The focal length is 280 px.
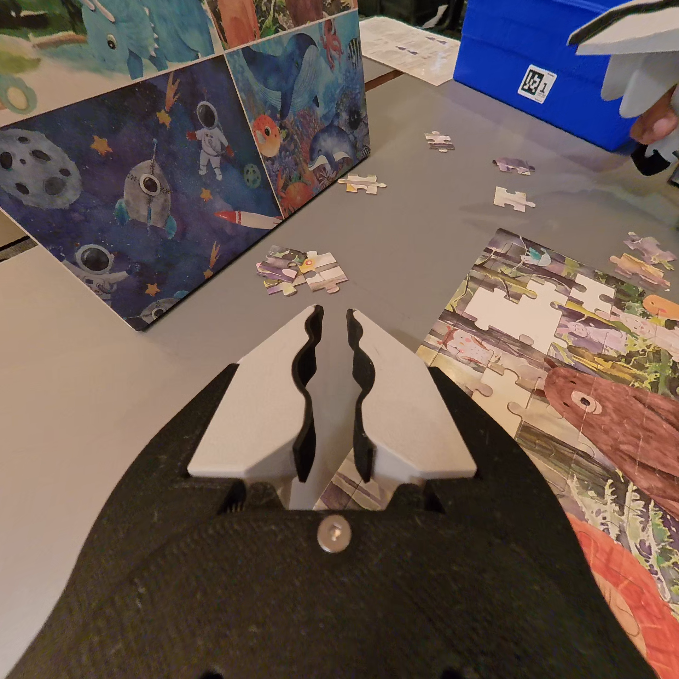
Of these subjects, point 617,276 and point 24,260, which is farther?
point 617,276

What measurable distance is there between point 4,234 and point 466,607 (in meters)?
0.374

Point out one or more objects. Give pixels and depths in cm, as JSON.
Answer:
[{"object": "grey desk", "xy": [404, 227], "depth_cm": 26.7}, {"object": "puzzle", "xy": [587, 386], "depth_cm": 19.1}]

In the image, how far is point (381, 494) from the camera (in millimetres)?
153

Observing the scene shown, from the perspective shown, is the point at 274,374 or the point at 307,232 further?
the point at 307,232

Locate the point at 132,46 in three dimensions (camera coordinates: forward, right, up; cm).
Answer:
(14.5, -10.5, 14.9)

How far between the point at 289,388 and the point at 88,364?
0.173 meters

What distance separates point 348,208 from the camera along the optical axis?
0.278 meters

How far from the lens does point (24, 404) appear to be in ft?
0.548

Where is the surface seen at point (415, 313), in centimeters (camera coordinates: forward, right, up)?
(21.6, 5.8, 1.9)

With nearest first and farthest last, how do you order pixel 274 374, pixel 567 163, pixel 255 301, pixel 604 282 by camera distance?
1. pixel 274 374
2. pixel 255 301
3. pixel 604 282
4. pixel 567 163

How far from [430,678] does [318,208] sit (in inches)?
11.61

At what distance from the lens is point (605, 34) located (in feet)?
0.648

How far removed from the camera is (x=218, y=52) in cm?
17.6

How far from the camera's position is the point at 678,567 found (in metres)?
0.142

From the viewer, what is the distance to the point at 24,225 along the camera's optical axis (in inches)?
5.32

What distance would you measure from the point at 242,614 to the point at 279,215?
0.263m

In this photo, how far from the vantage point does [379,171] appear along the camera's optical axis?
31.3cm
